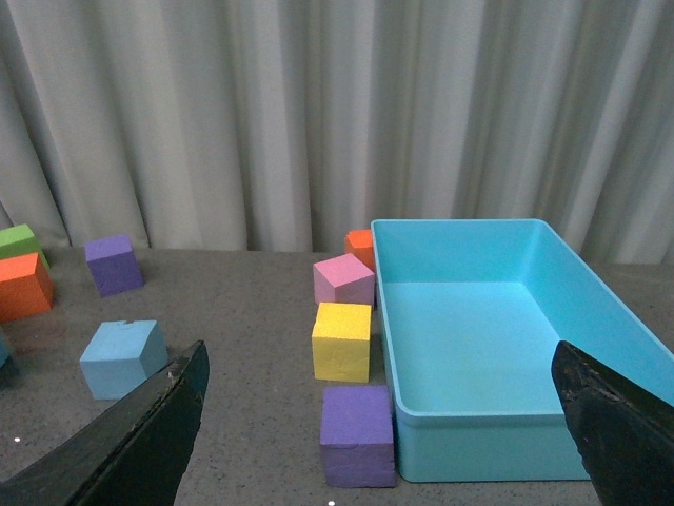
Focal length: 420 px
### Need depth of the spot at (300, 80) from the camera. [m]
roughly 0.600 m

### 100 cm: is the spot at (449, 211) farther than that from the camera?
nope

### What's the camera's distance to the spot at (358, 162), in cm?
roughly 65.7 cm

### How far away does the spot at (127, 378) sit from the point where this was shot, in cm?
roughly 42.3 cm

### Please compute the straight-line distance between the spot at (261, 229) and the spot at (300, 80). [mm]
roughly 258 mm

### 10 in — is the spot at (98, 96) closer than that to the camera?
nope

